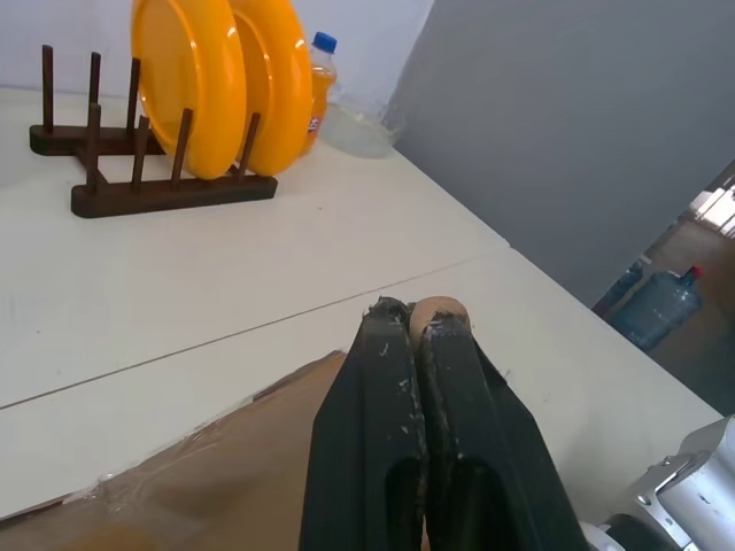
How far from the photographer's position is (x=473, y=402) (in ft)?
0.213

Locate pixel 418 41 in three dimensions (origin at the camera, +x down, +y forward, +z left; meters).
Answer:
(-0.438, 0.824, -0.091)

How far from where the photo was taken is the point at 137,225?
389 mm

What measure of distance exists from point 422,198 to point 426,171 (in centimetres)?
21.2

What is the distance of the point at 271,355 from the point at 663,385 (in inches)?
18.88

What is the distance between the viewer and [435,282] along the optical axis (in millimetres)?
514

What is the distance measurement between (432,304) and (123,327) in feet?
0.924

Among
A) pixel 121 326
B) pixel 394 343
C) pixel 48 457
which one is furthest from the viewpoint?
pixel 121 326

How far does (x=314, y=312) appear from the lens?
1.294ft

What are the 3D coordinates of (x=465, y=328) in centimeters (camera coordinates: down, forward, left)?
(0.9, 8.1, -1.7)

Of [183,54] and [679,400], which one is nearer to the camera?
[183,54]

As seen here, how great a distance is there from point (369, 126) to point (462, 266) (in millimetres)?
284

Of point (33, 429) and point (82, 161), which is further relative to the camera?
point (82, 161)

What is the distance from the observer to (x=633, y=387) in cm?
51.3

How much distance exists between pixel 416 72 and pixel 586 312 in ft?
1.743

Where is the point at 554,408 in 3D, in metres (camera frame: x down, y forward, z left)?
(0.120, 0.424, -0.174)

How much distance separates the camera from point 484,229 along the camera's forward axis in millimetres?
699

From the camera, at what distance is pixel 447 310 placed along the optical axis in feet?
0.294

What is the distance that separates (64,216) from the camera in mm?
365

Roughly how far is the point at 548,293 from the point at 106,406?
21.10 inches

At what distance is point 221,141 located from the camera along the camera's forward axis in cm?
36.9

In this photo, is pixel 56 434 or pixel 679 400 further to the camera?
pixel 679 400

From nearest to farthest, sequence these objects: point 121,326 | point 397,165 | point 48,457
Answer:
point 48,457
point 121,326
point 397,165
